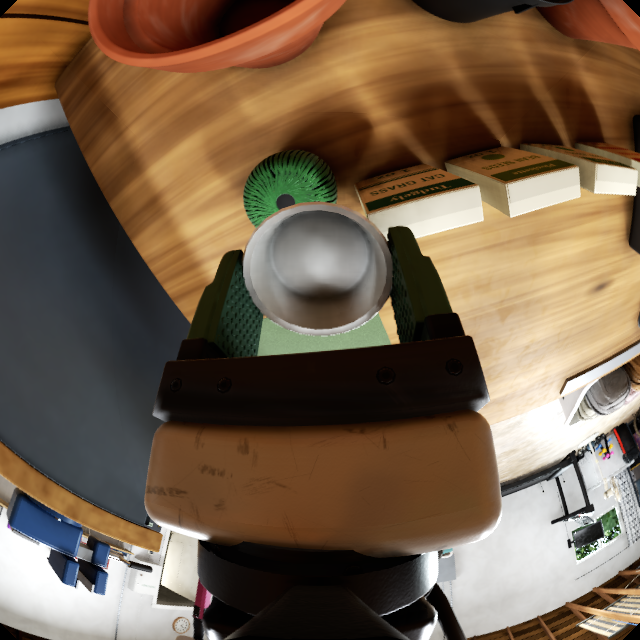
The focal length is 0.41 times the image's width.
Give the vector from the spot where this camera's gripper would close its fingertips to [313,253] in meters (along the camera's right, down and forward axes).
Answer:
(-0.003, -0.008, 0.004)

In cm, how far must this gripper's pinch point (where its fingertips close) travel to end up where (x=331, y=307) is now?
2.7

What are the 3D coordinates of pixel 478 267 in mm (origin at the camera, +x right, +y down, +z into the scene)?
(191, -63, 277)

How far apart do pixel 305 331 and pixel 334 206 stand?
0.067 m

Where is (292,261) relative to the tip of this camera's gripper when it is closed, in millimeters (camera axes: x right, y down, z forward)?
(-14, -4, 8)

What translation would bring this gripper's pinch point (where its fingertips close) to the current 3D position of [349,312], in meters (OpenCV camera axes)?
(0.016, 0.023, 0.010)

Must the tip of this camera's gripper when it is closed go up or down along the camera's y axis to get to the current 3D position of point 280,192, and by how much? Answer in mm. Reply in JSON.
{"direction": "up", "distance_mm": 65}

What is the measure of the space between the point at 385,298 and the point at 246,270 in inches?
2.59

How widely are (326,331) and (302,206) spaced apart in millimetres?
66

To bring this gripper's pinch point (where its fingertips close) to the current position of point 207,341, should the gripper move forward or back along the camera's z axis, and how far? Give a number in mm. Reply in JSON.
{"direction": "back", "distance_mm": 40}

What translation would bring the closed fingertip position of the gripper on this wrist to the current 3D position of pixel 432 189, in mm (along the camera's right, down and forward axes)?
(71, -55, 13)

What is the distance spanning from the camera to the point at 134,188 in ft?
0.751

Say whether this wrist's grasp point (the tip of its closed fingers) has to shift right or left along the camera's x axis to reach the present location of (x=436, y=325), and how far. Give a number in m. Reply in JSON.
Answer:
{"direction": "right", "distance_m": 0.035}

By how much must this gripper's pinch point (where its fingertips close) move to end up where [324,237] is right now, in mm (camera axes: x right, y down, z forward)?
(3, -14, -2)

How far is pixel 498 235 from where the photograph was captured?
248 mm

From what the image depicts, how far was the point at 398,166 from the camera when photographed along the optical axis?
0.710ft

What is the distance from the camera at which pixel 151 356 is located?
1.428 ft

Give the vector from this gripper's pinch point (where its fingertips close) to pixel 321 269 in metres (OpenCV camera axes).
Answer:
(0.001, 0.000, 0.010)

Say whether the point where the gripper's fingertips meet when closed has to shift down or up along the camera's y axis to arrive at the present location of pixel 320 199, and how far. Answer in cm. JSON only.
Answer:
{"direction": "up", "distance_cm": 6.0}

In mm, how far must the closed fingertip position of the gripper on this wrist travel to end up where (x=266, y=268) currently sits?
27
